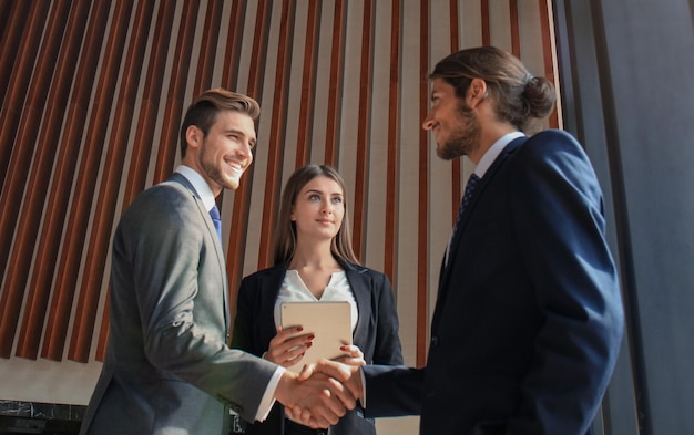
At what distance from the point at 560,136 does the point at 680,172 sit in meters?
0.94

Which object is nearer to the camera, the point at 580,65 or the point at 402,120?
the point at 580,65

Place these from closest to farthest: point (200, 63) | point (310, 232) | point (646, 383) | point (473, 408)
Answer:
point (473, 408) → point (646, 383) → point (310, 232) → point (200, 63)

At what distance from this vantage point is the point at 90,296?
3918mm

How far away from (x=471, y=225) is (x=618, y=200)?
105cm

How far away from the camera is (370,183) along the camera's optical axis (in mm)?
3854

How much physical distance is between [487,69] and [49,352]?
3333mm

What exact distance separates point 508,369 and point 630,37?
1521 millimetres

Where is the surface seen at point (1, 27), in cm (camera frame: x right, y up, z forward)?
(-250, 138, 471)

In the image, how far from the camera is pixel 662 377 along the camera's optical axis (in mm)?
1851

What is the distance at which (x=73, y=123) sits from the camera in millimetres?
4340

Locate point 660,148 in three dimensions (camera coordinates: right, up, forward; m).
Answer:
(0.97, 0.21, 2.01)

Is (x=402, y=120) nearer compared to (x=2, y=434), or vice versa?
(x=2, y=434)

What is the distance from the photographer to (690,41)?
205 cm

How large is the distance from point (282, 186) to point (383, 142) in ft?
2.23

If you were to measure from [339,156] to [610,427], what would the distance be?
2240mm

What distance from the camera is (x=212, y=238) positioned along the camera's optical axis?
5.31 ft

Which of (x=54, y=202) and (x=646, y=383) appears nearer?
(x=646, y=383)

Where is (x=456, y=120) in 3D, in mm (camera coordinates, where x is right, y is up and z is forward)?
(255, 228, 1518)

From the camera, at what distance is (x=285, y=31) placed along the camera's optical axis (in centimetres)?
433

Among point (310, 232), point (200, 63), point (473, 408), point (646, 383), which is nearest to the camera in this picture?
point (473, 408)

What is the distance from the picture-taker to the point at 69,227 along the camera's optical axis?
4094mm

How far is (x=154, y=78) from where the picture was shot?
438 centimetres
